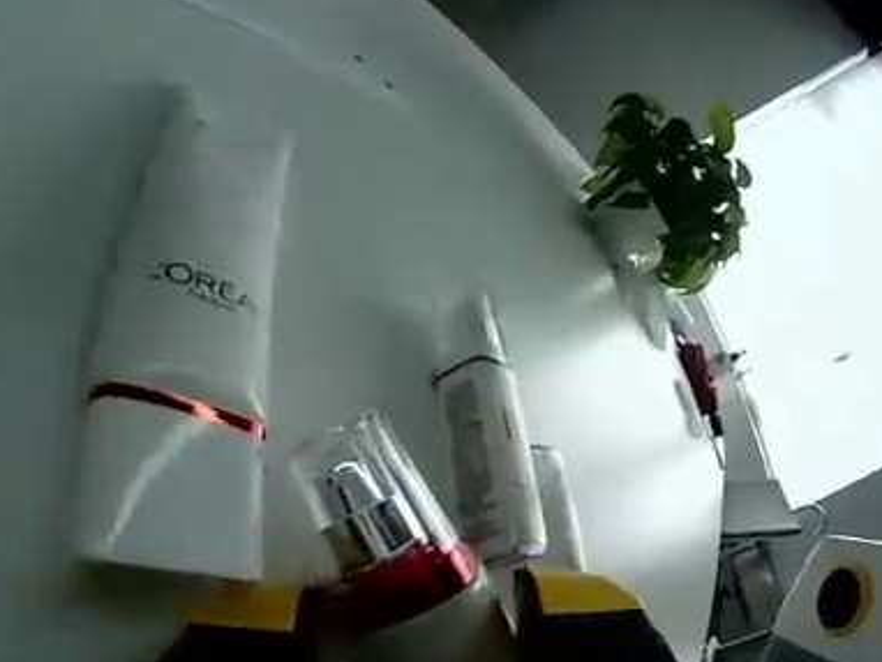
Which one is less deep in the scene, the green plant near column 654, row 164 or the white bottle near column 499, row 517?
It's the white bottle.
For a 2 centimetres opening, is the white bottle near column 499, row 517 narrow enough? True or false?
false
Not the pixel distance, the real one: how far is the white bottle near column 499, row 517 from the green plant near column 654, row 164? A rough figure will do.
It's about 31 inches.
